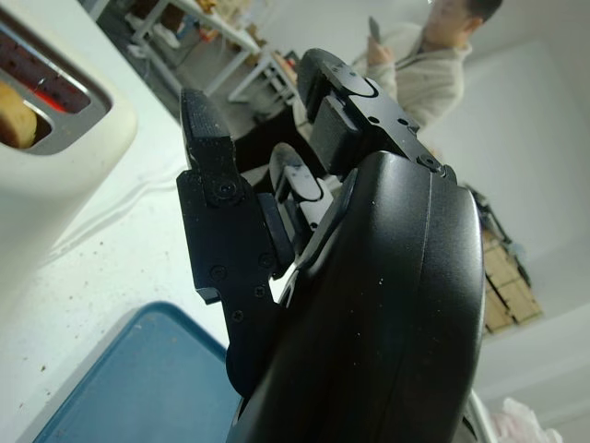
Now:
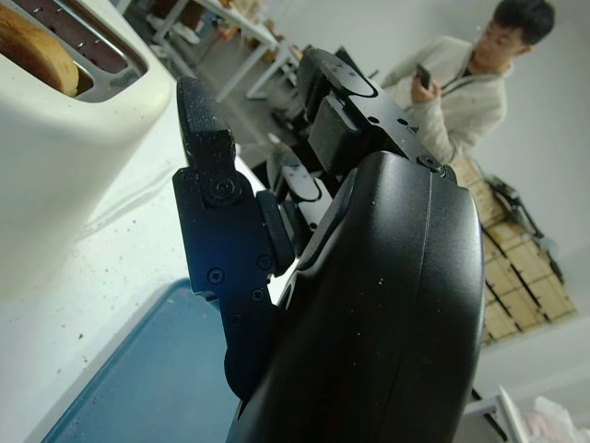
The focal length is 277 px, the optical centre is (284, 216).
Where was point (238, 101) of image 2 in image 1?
[219, 104]
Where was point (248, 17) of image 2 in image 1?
[229, 22]
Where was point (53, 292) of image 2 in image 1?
[13, 323]
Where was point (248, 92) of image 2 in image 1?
[230, 95]
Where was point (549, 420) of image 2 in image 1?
[517, 421]
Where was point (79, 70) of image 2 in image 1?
[37, 116]
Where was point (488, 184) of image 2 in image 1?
hidden
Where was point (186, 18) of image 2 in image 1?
[167, 20]
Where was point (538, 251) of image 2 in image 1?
[507, 256]
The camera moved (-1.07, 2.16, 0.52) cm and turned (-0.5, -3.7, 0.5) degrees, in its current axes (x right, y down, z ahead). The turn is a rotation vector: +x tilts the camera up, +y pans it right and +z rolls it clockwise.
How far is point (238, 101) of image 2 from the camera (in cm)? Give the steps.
Same point in image 1: (219, 104)
Lens distortion: small
Corrected for the turn = (219, 104) rotated by (0.5, 3.7, -0.5) degrees = (236, 103)
Disparity in x = 236 - 238 = -2 px, too small to triangulate
Depth by eye ≈ 276.3 cm
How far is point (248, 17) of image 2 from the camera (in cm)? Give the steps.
Same point in image 1: (229, 22)
Lens distortion: small
Corrected for the turn = (229, 22) rotated by (0.5, 3.7, -0.5) degrees = (245, 21)
Disparity in y = 21 - 17 = 4 px, too small to triangulate
Depth by eye ≈ 160.0 cm
